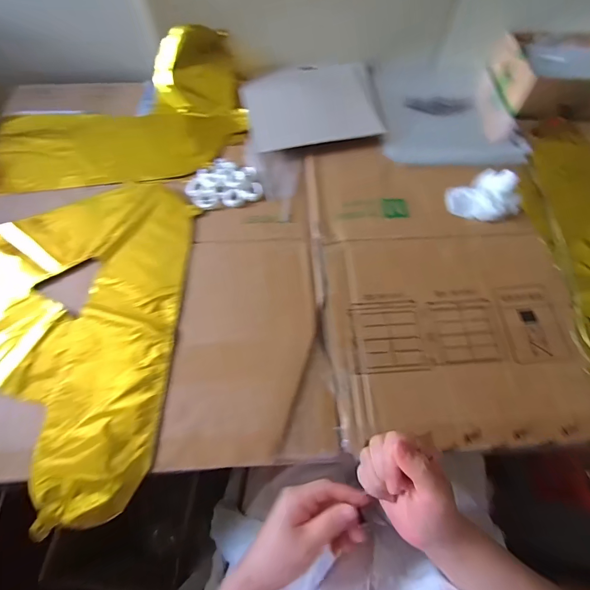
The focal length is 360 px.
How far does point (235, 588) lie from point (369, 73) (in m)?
0.698

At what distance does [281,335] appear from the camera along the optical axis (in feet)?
1.358

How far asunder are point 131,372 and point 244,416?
0.417 ft

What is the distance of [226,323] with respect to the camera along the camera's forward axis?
0.418m

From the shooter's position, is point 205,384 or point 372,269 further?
point 372,269

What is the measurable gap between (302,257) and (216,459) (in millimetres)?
236

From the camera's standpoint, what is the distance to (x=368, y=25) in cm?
56.1

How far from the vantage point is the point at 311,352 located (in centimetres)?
40.9

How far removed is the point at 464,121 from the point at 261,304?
44.0 centimetres

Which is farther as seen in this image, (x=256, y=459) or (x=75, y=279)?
(x=75, y=279)

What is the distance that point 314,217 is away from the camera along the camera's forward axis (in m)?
0.479

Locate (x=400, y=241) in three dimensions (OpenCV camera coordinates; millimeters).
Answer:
(140, -73, 474)

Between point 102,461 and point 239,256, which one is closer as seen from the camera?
point 102,461

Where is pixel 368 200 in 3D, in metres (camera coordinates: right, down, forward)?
(0.101, -0.133, 0.492)

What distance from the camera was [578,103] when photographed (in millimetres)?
522

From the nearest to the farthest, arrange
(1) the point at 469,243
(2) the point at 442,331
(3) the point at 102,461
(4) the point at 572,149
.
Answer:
(3) the point at 102,461, (2) the point at 442,331, (1) the point at 469,243, (4) the point at 572,149

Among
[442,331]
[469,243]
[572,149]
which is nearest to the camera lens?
[442,331]

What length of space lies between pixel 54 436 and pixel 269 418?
209mm

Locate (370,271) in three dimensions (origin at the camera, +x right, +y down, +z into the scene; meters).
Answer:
(0.094, -0.031, 0.452)

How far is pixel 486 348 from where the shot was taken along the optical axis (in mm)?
417

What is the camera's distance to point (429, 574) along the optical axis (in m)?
0.370

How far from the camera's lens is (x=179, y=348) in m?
0.407

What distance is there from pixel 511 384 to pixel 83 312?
48.1 centimetres
